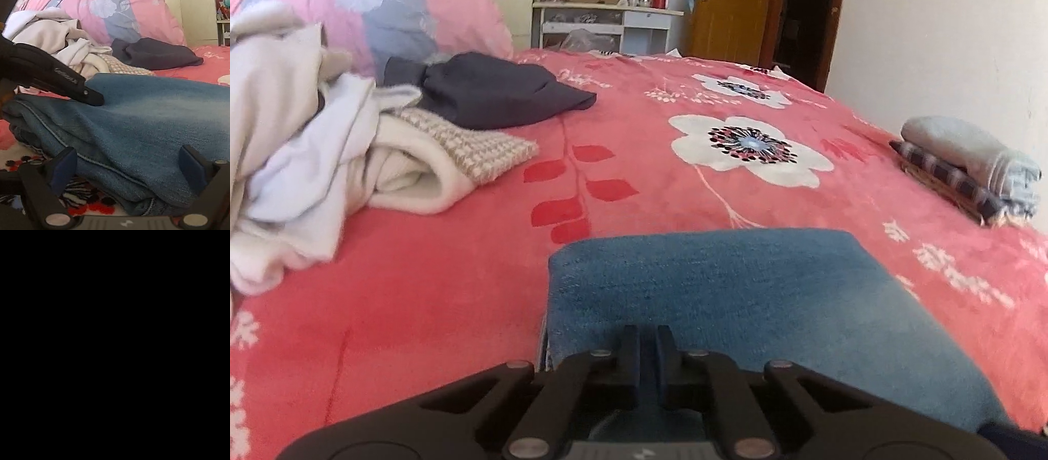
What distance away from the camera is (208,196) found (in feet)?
0.227

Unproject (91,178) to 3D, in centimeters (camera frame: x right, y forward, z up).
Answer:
(-1.7, 16.7, -4.6)

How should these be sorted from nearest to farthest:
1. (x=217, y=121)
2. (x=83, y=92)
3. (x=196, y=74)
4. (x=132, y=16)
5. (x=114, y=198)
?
1. (x=114, y=198)
2. (x=217, y=121)
3. (x=83, y=92)
4. (x=196, y=74)
5. (x=132, y=16)

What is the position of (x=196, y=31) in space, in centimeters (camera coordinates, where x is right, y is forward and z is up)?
(79.8, 210.4, 81.3)

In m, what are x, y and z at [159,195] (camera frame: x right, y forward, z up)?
(0.027, 0.139, -0.051)

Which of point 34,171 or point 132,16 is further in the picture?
point 132,16

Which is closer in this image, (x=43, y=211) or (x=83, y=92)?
(x=43, y=211)

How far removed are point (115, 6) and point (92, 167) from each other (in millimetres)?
933

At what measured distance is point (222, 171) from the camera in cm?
8.5

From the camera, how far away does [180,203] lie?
132mm

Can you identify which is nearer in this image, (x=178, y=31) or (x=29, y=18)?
(x=29, y=18)

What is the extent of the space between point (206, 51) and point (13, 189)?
1066 mm

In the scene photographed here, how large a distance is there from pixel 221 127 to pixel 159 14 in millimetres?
928

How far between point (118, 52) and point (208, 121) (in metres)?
0.647

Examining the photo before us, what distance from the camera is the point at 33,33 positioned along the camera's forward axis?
575mm

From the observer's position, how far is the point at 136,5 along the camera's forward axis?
0.953 metres

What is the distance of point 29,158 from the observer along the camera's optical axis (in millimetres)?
237

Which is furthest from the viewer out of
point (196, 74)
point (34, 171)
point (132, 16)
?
point (132, 16)

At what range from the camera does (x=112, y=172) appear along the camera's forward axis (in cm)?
16.1

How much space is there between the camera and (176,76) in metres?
0.598

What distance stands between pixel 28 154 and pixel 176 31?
0.982 meters

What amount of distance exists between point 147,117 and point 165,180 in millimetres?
65

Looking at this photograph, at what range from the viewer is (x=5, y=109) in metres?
0.226
